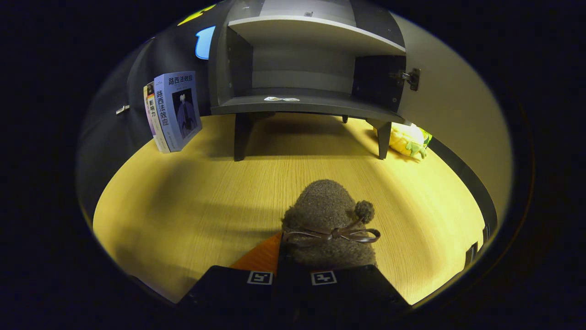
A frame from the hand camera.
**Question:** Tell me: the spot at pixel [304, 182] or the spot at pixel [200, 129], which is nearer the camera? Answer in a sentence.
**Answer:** That would be the spot at pixel [304, 182].

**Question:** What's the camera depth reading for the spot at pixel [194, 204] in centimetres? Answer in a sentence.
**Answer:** It's roughly 18.6cm from the lens.

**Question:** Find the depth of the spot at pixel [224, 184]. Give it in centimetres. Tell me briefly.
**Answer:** Somewhere near 22.6cm.

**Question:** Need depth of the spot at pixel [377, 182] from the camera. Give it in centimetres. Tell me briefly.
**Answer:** 25.2cm.

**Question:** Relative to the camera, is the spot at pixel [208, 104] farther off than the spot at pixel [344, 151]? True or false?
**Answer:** true

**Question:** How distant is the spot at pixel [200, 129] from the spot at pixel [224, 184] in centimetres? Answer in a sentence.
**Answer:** It comes to 33.0cm.

